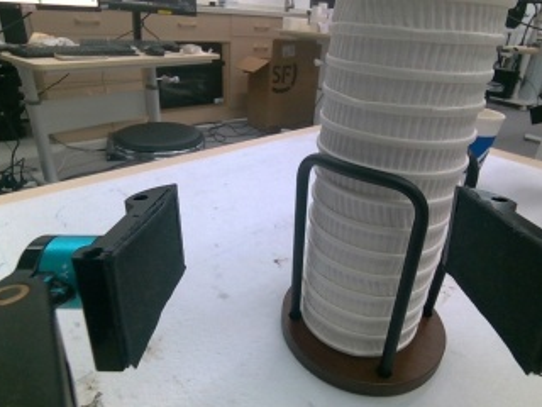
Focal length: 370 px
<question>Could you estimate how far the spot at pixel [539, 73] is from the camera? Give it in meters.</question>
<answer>4.096 m.</answer>
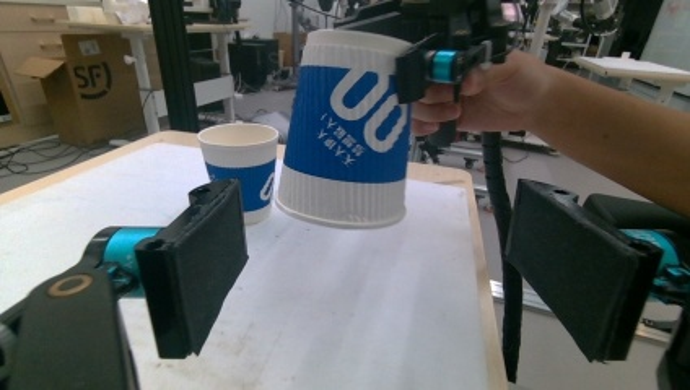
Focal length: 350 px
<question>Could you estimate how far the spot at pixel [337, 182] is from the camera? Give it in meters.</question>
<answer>0.173 m.</answer>
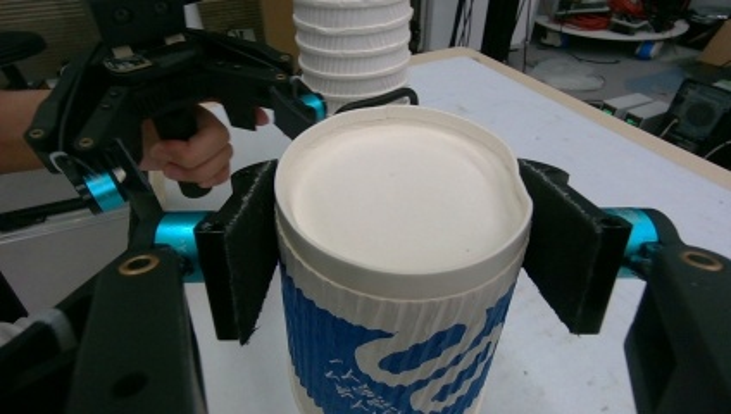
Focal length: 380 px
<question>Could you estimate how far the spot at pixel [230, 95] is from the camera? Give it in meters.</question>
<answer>0.211 m.</answer>
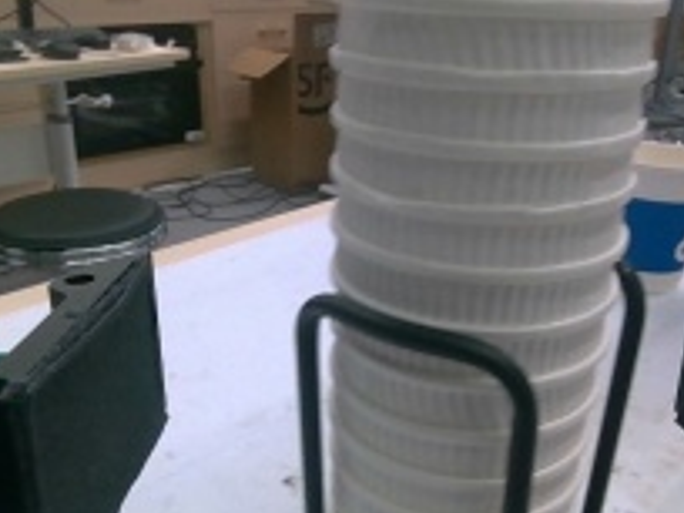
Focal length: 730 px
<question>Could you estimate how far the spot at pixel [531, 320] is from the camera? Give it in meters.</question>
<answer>0.167 m.</answer>
